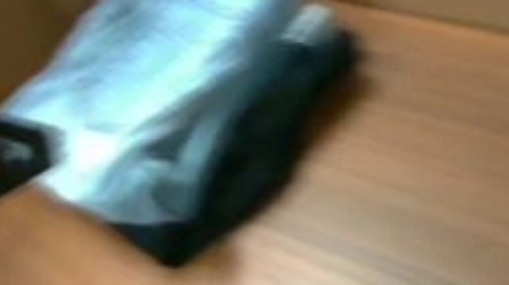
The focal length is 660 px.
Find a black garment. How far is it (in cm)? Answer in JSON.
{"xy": [249, 172], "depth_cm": 51.0}
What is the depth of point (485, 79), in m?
0.514
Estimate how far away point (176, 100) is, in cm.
50.7
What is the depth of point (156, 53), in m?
0.592
